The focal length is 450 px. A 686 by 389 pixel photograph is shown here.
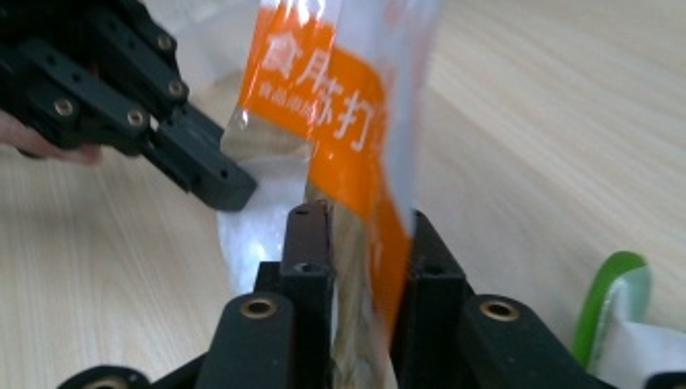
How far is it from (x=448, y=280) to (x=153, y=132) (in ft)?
0.420

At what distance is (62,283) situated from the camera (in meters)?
0.230

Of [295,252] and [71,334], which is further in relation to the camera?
[71,334]

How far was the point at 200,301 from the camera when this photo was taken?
21.4cm

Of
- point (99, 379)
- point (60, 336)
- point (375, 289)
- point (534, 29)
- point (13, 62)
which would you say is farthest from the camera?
point (534, 29)

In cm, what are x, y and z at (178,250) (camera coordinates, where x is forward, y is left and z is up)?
(23.5, 8.9, -3.0)

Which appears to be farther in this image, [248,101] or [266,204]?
[266,204]

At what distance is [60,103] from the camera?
0.481 feet

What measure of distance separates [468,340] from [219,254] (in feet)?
0.601

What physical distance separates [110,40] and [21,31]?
2.9cm

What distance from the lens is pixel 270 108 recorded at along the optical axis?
0.139 meters

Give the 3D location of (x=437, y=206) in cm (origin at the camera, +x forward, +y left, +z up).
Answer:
(23.3, -4.8, -0.6)

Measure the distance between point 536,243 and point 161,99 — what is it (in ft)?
0.578

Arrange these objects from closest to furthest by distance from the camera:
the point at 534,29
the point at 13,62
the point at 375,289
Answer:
the point at 375,289, the point at 13,62, the point at 534,29

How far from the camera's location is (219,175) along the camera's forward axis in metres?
0.159

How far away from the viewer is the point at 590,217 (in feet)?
0.719

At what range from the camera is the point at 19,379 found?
0.650 feet

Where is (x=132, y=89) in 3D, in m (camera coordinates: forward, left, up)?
(0.178, 0.086, 0.043)

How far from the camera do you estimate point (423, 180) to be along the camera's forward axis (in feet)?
0.803

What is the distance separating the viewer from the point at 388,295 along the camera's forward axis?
3.09 inches

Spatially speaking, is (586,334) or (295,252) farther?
(586,334)

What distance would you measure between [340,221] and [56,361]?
0.192 meters
